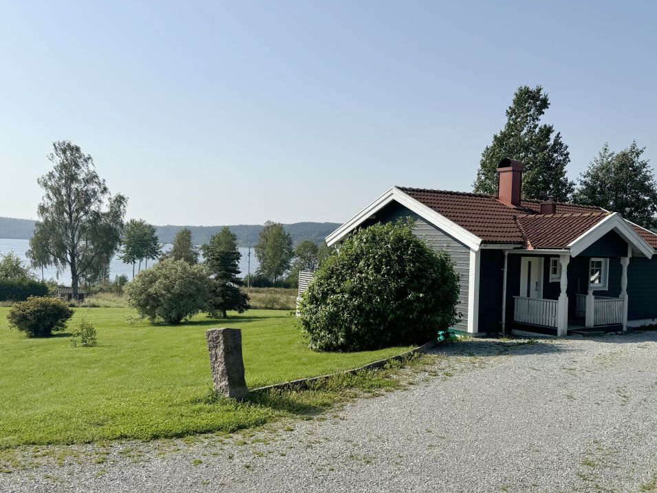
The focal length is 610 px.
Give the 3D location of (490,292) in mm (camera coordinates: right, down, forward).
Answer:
(4854, 1373, 18004)

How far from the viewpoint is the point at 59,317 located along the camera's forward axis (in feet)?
73.0

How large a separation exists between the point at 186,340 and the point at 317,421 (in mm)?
11363

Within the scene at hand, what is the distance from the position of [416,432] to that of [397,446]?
0.66m

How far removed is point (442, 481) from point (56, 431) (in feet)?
16.1

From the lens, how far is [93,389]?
37.1ft

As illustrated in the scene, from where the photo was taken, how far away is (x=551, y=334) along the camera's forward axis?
17.6m

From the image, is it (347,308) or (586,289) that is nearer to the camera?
(347,308)

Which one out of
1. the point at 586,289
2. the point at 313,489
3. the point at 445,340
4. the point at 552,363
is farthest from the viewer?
the point at 586,289

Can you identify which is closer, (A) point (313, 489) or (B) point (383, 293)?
(A) point (313, 489)

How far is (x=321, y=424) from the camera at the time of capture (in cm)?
837

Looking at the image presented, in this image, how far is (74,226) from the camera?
2042 inches

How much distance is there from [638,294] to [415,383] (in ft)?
46.1

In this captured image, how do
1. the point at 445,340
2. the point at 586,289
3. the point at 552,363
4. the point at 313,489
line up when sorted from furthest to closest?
the point at 586,289, the point at 445,340, the point at 552,363, the point at 313,489

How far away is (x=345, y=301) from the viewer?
15293 mm

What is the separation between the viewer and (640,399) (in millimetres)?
10090

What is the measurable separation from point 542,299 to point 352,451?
1266cm

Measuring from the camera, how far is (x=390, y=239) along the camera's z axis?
52.2ft

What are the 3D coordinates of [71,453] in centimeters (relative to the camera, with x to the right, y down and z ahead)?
(-300, 242, 708)

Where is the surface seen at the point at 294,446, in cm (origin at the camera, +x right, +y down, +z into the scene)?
(-41, 245, 739)

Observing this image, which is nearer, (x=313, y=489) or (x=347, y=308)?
(x=313, y=489)

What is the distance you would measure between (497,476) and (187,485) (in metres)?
3.26

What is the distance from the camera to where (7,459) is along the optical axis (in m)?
6.85
